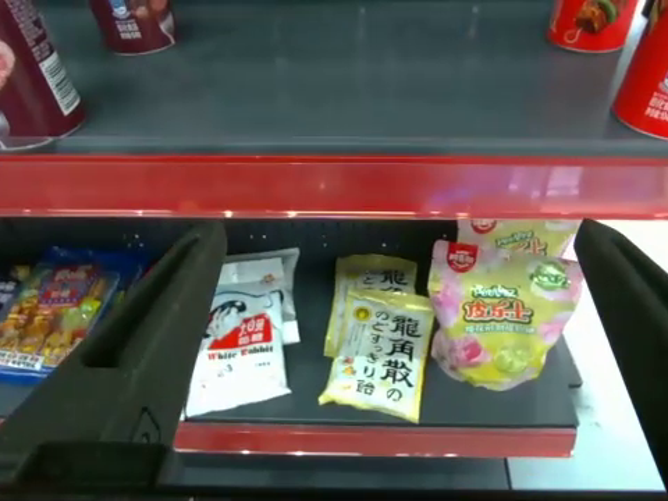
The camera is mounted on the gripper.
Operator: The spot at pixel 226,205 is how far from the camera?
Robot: Depth: 0.30 metres.
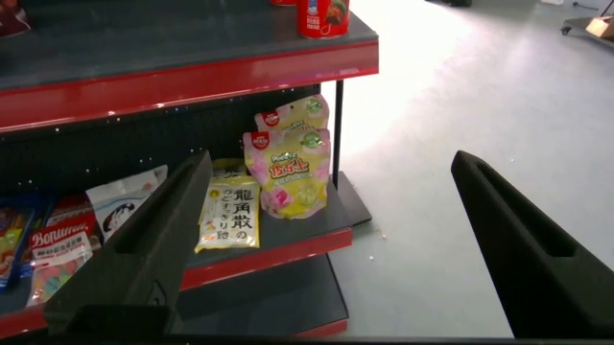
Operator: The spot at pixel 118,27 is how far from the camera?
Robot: Depth: 0.44 metres.
